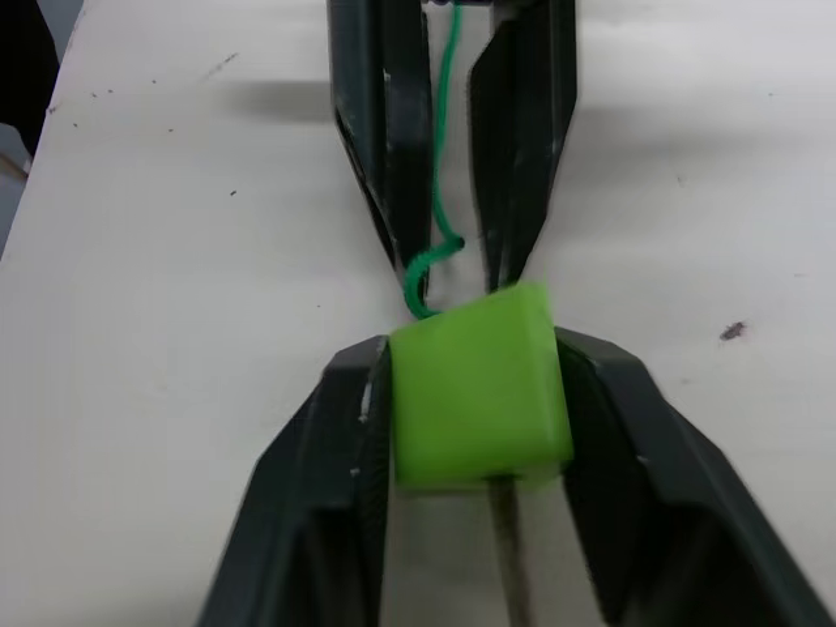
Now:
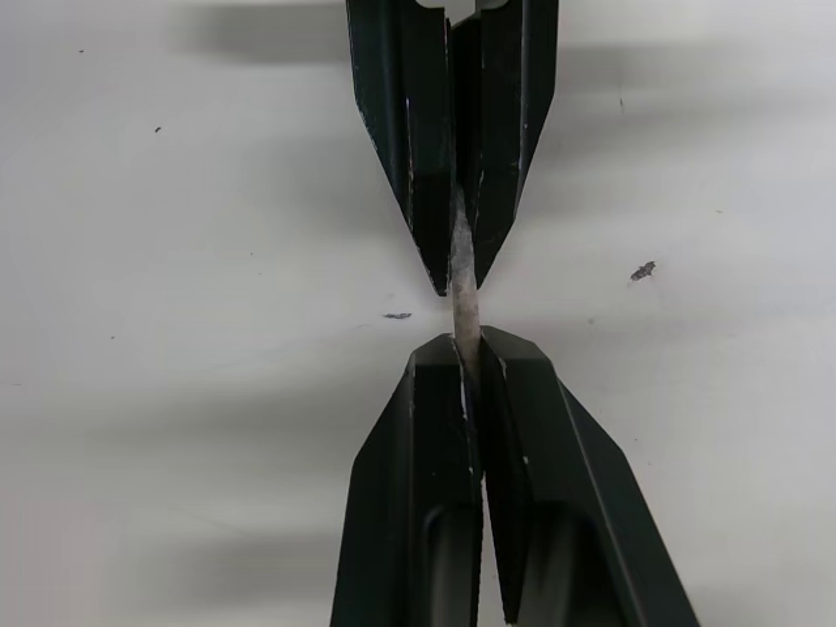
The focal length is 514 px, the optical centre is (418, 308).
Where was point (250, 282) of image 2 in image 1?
[297, 353]
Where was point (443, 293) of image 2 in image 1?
moved
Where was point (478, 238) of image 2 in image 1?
moved
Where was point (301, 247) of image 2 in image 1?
[352, 317]
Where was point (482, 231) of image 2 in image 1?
moved
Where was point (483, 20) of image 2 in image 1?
moved
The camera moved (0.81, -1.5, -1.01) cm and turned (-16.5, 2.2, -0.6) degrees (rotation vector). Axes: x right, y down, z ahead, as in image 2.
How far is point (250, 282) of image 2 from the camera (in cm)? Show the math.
Same point in image 1: (297, 353)
Lens distortion: small
Corrected for the turn = (297, 353) rotated by (16.5, -2.2, 0.6) degrees = (274, 202)
Disparity in y = 202 - 282 = -80 px
Pixels from centre = 202 - 308 = -106 px
Depth = (focal length · move down - pixels from centre · move ahead) / disparity = (514 · (-1.5) - (-106) · (-1.01)) / (-80) = (-771 - 107.06) / (-80) = -878.06 / (-80) = 11.0 cm
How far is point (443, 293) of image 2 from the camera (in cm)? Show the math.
Same point in image 1: it moved, so can't triangulate
Estimated depth ≈ 10.2 cm
